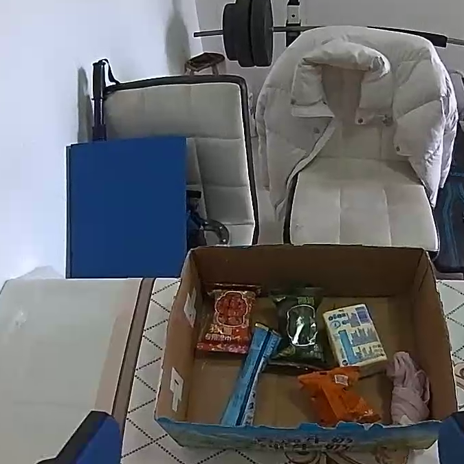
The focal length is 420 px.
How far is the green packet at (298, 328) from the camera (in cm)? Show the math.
True size ≈ 10.9 cm
Edge pixels: (298, 290), (298, 369)
Apparent size = 369 − 290 = 79 px
Depth = focal length × true size / apparent size = 420 × 10.9 / 79 = 57.9 cm
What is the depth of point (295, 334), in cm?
55.6
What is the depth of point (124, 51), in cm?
107.9
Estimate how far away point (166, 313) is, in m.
0.638
